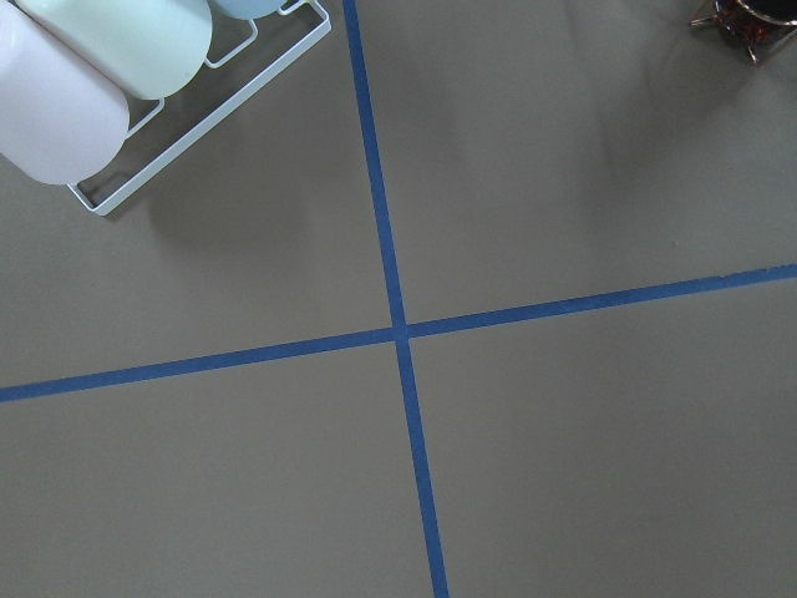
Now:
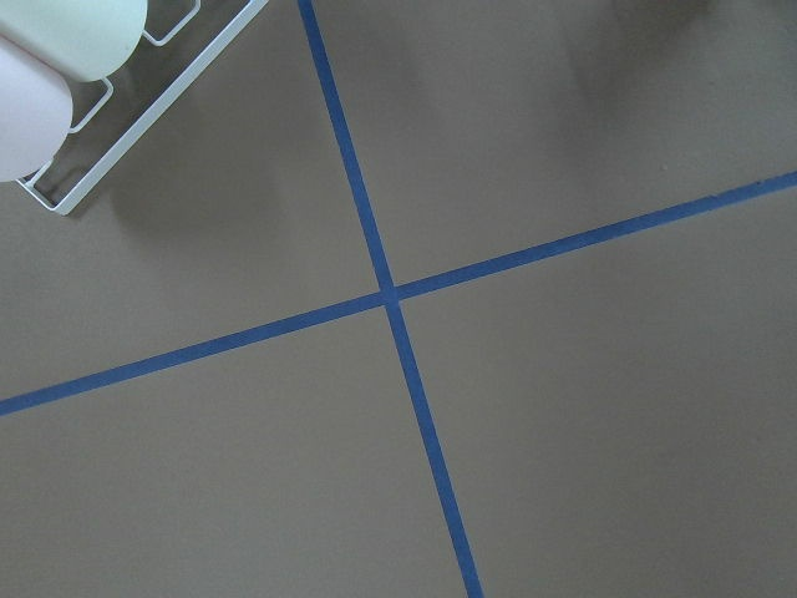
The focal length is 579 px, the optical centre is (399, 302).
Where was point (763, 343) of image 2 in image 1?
[752, 423]
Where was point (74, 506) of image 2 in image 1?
[74, 495]
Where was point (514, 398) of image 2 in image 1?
[508, 445]
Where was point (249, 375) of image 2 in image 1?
[258, 391]
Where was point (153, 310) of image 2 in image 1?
[175, 318]
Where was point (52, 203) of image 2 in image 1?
[93, 204]
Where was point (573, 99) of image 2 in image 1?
[598, 167]
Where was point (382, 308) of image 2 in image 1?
[392, 343]
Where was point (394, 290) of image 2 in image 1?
[405, 328]
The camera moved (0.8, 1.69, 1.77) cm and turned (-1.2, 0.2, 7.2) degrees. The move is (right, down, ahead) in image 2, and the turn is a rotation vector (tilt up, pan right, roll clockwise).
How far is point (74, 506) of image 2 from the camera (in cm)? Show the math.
Match in image 1: (74, 495)
Lens distortion: small
Corrected for the turn = (74, 495) rotated by (1.2, -0.2, -7.2) degrees = (100, 521)
Disparity in x = 100 - 74 = 26 px
Pixels from centre = 100 - 399 = -299 px
Depth = (focal length · move right - pixels from centre · move ahead) / disparity = (579 · 0.8 - (-299) · 1.77) / 26 = (463.2 - (-529.23)) / 26 = 992.43 / 26 = 38.2 cm
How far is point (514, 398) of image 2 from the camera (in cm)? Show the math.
Match in image 1: (508, 445)
Lens distortion: small
Corrected for the turn = (508, 445) rotated by (1.2, -0.2, -7.2) degrees = (522, 418)
Disparity in y = 418 - 398 = 20 px
Pixels from centre = 418 - 302 = 116 px
Depth = (focal length · move down - pixels from centre · move ahead) / disparity = (579 · 1.69 - 116 · 1.77) / 20 = (978.51 - 205.32) / 20 = 773.19 / 20 = 38.7 cm
